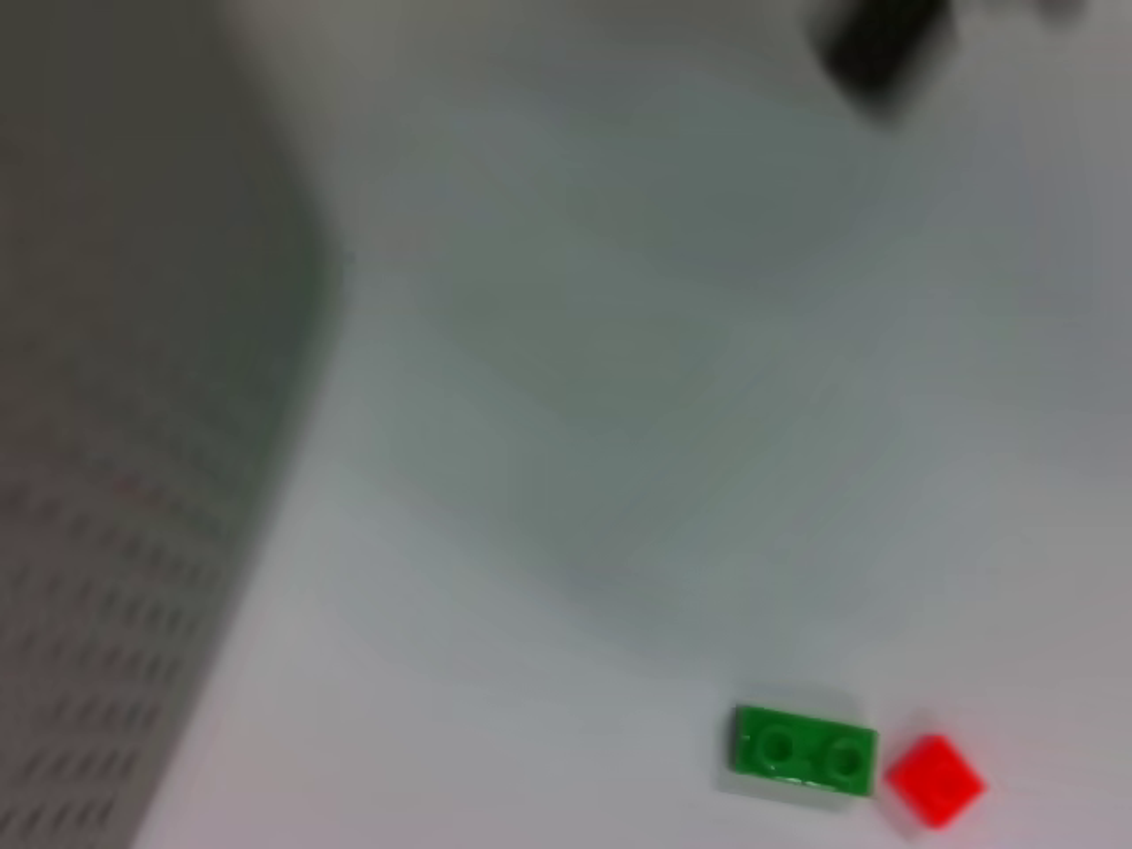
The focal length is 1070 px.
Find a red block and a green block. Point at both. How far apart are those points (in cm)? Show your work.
Red block: at (933, 779), depth ≈ 24.6 cm
Green block: at (780, 747), depth ≈ 24.7 cm
Difference in the image plane ≈ 3.5 cm
Depth difference = 24.7 − 24.6 = 0.1 cm
Straight-line distance = √(difference in the image plane² + depth difference²) = √(3.5² + 0.1²) = 3.5 cm
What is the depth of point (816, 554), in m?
0.263
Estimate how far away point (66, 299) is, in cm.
15.5
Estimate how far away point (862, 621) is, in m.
0.260
